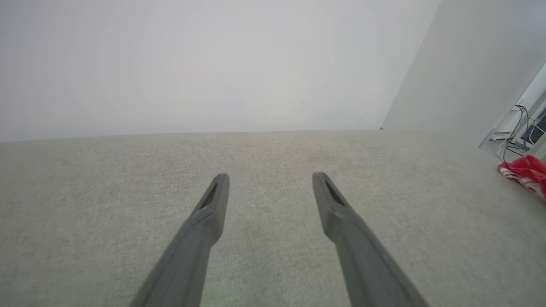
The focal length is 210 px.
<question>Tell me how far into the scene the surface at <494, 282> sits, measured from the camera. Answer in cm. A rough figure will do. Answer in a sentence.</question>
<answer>The range from the camera to the surface at <494, 282> is 18 centimetres.</answer>
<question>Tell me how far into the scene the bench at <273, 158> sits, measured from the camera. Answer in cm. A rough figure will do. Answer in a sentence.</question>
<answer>The range from the camera to the bench at <273, 158> is 28 centimetres.</answer>
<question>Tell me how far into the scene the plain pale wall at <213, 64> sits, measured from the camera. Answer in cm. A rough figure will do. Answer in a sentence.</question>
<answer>The range from the camera to the plain pale wall at <213, 64> is 43 centimetres.</answer>
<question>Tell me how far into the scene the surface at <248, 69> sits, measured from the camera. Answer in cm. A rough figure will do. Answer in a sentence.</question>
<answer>The range from the camera to the surface at <248, 69> is 46 centimetres.</answer>
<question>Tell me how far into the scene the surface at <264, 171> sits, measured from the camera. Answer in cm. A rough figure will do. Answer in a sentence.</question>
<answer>The range from the camera to the surface at <264, 171> is 26 centimetres.</answer>
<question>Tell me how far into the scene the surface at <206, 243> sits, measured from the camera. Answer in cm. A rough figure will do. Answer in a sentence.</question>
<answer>The range from the camera to the surface at <206, 243> is 7 centimetres.</answer>
